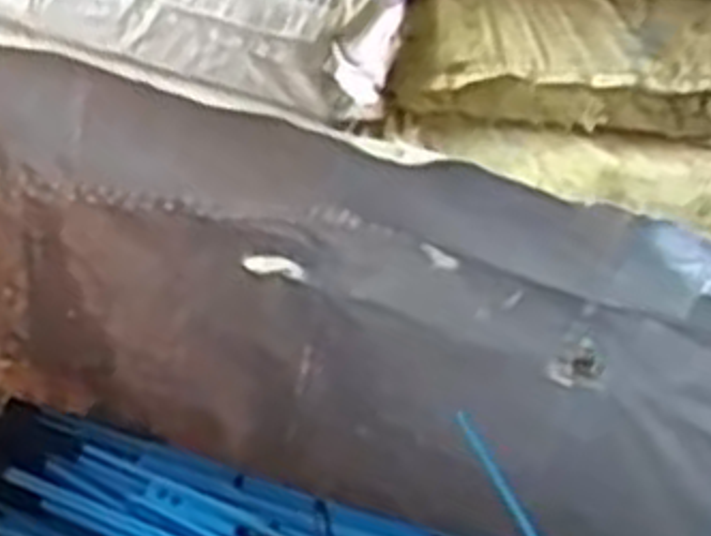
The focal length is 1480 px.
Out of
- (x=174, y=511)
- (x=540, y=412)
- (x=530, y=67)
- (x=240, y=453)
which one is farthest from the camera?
(x=530, y=67)

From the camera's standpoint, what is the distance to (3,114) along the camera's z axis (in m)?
0.580

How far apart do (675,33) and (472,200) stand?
2.478 feet

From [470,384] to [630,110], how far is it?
0.710 m

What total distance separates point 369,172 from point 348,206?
1.09 inches

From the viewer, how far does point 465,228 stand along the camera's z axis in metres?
0.589

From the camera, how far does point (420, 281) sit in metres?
0.616

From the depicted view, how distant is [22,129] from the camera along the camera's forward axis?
582 millimetres

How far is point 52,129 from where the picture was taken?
58.8 centimetres

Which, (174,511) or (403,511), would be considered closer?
(174,511)

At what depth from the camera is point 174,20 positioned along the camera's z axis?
1.256 metres

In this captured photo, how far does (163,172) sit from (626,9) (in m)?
0.765

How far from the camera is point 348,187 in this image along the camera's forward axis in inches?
23.50

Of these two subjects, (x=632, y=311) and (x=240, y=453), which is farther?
(x=240, y=453)

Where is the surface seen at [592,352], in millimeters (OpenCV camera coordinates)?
(96, 34, 603)

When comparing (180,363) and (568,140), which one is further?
(568,140)

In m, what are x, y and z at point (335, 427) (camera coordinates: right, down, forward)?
(-0.009, 0.073, 0.674)

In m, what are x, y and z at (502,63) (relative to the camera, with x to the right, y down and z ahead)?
(0.126, -0.176, 1.284)

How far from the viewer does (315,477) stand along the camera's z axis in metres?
0.695

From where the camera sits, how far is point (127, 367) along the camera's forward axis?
669mm

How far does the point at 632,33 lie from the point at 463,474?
2.344ft

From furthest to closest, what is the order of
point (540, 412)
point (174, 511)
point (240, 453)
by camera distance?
point (240, 453), point (540, 412), point (174, 511)

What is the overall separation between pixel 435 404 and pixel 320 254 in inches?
3.43
